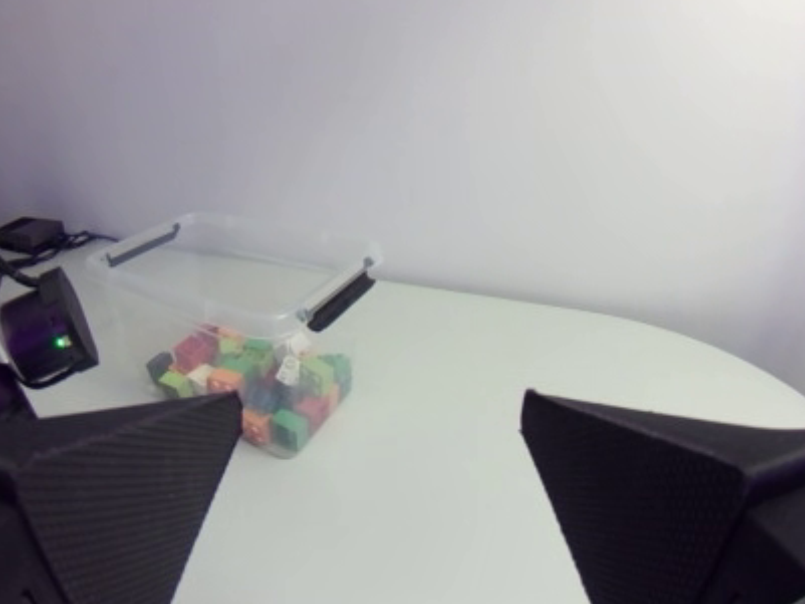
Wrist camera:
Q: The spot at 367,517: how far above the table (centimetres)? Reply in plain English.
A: The spot at 367,517 is 0.0 cm above the table.
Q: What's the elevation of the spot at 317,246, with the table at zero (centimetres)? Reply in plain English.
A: The spot at 317,246 is 16.3 cm above the table.
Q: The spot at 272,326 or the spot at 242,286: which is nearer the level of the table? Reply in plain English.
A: Of the spot at 272,326 and the spot at 242,286, the spot at 242,286 is lower.
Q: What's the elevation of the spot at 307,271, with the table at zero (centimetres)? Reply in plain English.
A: Measured up from the table, the spot at 307,271 is at 13.3 cm.
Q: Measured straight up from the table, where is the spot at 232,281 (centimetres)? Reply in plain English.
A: Relative to the table, the height of the spot at 232,281 is 9.9 cm.
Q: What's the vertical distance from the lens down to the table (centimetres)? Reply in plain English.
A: The lens's height over the table is 34.1 cm.
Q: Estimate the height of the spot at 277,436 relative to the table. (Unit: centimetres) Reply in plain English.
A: Measured up from the table, the spot at 277,436 is at 2.9 cm.
